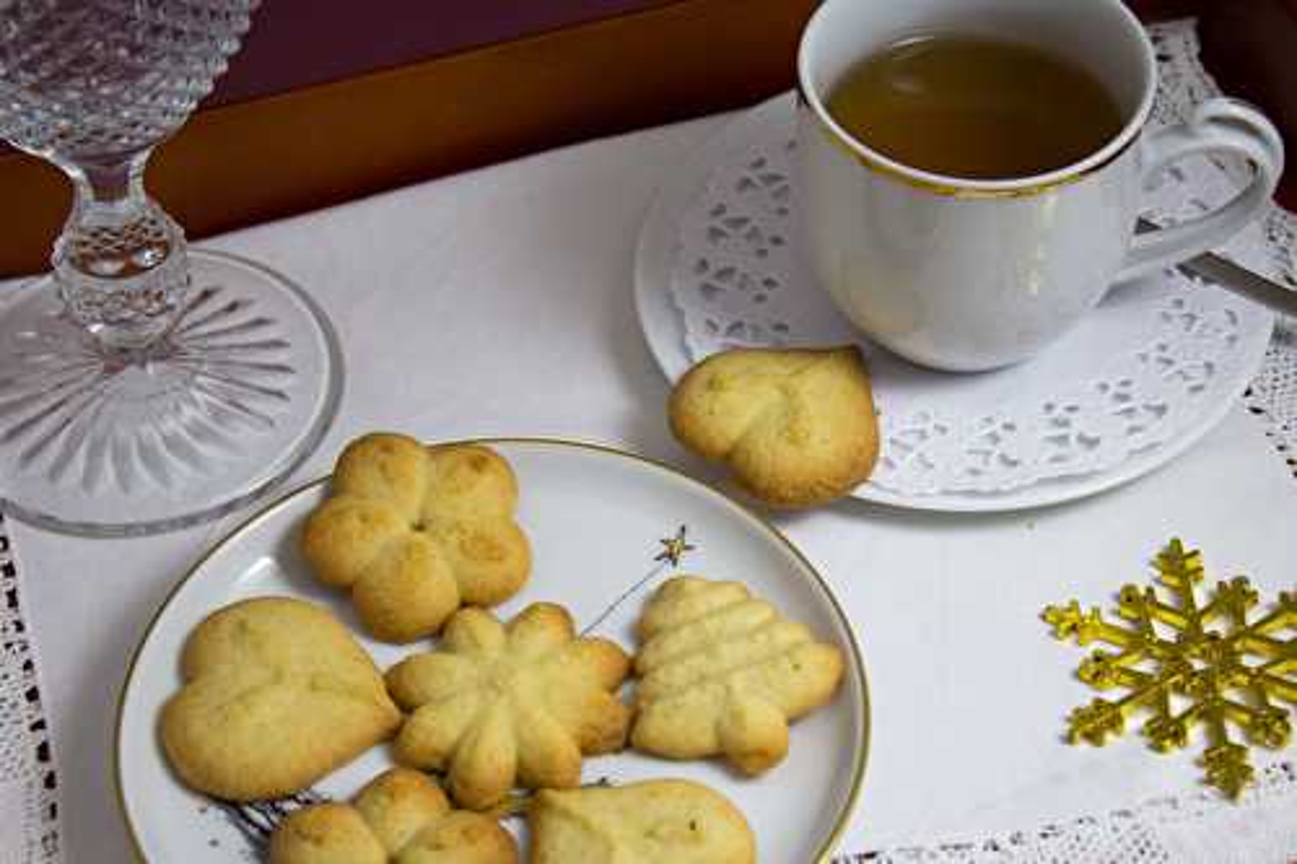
What does the flower-shaped cookie at pixel <509, 704> measure across? Give it in millimetres. Roughly is fine. Digits only. -> 50
Does the glass stem at pixel <120, 255> surpass 60 mm in width? -> no
what is distance of the flower-shaped cookie at pixel <509, 704> to the camera
Give it in millimetres. Roughly is fine. Digits only. -> 617
Length of the white plate at pixel <569, 569> (longest side)? Give it in millimetres. Roughly is fine. Digits only. -> 167
